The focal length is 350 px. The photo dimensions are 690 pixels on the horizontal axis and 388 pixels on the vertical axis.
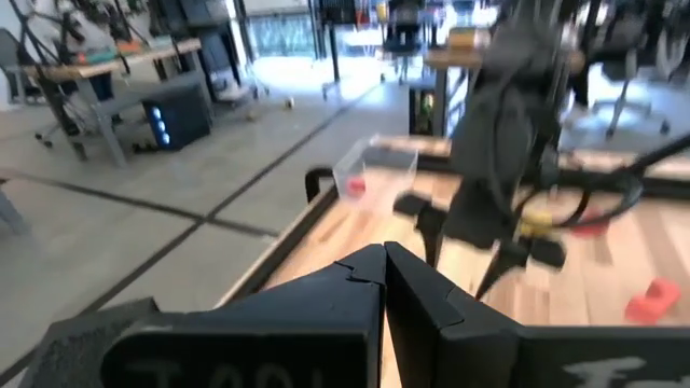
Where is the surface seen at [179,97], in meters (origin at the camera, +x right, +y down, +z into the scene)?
(-1.544, -0.911, 3.170)

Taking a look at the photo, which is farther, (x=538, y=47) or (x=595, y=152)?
(x=595, y=152)

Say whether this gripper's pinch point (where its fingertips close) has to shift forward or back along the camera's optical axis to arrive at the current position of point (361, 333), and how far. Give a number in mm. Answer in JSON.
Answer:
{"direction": "back", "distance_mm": 73}

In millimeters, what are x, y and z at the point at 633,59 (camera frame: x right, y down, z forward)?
(2160, -1043, 2619)

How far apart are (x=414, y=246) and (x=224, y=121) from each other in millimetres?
3669

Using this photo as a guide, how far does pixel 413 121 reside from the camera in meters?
2.70

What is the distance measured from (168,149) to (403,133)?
2178mm

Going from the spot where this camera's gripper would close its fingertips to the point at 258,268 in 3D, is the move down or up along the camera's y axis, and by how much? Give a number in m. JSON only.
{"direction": "down", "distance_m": 0.095}

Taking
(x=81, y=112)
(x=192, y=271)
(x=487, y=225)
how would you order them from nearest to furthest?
(x=487, y=225) < (x=192, y=271) < (x=81, y=112)

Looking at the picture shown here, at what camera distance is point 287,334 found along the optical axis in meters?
0.04

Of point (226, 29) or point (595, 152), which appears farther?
point (226, 29)

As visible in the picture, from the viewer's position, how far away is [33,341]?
1.52 meters

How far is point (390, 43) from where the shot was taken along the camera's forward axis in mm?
3958

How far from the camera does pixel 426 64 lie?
192.6 cm

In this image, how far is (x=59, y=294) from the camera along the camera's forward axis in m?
1.75

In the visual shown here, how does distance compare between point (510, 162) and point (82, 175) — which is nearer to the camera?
point (510, 162)

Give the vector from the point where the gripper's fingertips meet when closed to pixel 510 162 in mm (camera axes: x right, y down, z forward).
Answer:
(121, -47, 172)

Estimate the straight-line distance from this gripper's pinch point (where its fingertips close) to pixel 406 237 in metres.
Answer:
0.52

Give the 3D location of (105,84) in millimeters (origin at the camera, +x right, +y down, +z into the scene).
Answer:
(-2213, -1024, 3139)

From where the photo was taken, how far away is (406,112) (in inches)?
138.40

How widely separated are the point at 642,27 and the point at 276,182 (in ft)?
7.86

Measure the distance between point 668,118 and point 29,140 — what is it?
20.480 ft

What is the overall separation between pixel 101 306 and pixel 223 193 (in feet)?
3.40

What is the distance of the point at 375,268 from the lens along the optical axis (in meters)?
0.08

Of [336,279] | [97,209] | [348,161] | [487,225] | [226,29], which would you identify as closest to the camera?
[336,279]

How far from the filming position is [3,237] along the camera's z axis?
224.7 cm

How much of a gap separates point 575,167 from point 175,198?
244.2 cm
